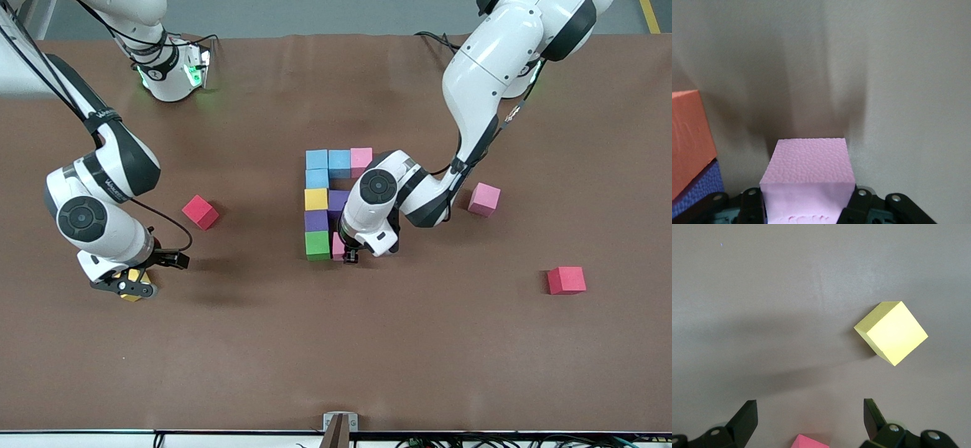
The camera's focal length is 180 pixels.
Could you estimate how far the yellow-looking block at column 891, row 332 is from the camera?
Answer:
0.230 meters
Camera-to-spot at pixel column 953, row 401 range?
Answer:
0.327 meters
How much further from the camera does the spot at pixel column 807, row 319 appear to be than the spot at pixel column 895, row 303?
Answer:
0.039 meters
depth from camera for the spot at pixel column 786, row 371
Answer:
0.284 meters
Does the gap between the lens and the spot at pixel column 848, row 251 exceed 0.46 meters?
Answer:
no
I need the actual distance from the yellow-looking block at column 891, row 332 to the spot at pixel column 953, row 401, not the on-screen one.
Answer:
0.218 meters
